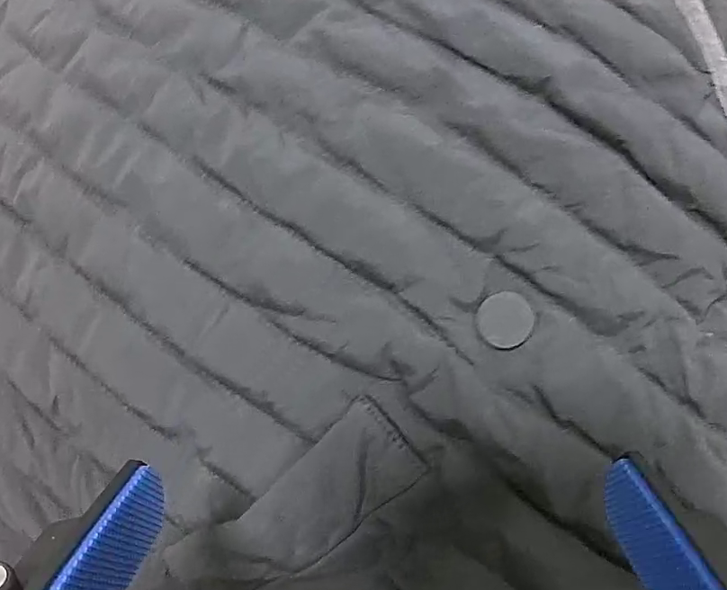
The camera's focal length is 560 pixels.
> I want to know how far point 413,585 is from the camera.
160 mm.
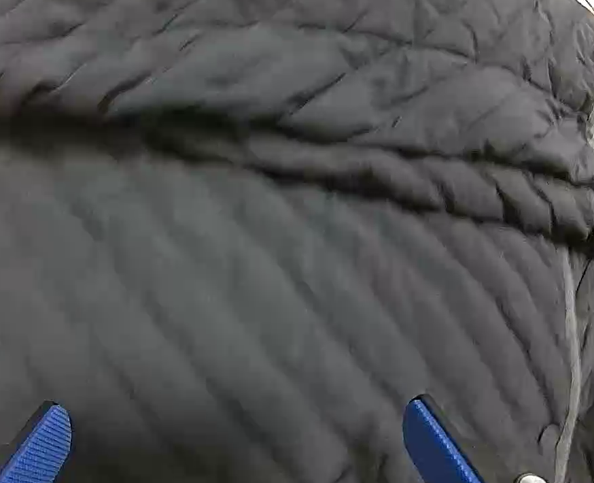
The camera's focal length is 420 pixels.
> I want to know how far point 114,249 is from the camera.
134 mm.
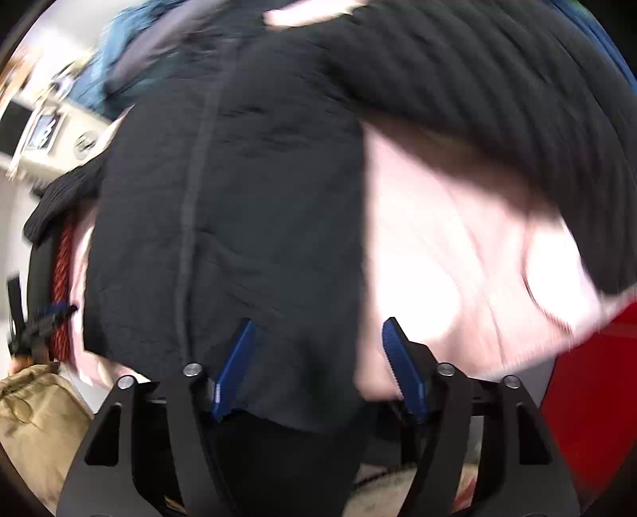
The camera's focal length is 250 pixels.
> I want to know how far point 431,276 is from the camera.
214 mm.
